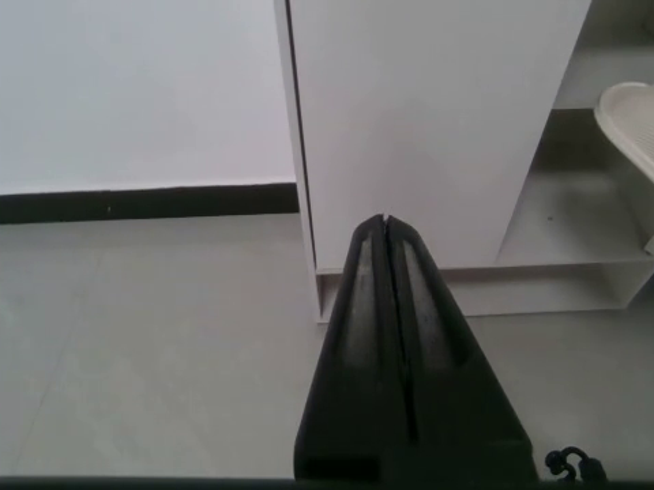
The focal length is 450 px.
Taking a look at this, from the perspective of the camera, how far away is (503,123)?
399 mm

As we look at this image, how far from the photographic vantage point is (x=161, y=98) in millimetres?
636

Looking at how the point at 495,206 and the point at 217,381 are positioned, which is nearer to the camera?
the point at 495,206

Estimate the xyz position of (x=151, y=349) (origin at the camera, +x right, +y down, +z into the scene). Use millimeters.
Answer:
(-250, 149, 643)

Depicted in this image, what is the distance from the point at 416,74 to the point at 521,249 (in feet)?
1.06

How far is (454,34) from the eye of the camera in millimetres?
341

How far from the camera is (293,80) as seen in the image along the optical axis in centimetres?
36.4

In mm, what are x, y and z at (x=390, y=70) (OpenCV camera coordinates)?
(51, -142, 361)

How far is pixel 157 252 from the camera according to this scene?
2.433 feet

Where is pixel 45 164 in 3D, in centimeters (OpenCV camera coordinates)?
(-43.7, -12.6, 71.0)

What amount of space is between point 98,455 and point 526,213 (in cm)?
64.6

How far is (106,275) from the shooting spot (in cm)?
72.0

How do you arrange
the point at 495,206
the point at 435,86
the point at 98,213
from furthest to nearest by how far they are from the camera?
the point at 98,213 > the point at 495,206 > the point at 435,86

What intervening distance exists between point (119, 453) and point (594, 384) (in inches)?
25.00

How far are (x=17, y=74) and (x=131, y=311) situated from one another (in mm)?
356

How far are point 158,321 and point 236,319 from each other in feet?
0.38

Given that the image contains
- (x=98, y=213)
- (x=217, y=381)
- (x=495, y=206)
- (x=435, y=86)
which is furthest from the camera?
(x=98, y=213)

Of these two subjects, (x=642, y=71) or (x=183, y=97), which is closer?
(x=642, y=71)

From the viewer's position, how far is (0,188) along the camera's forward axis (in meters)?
0.74

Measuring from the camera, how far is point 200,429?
57.3cm

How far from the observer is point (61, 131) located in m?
0.67

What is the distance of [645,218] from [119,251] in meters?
0.79

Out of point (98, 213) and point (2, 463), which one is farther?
point (98, 213)
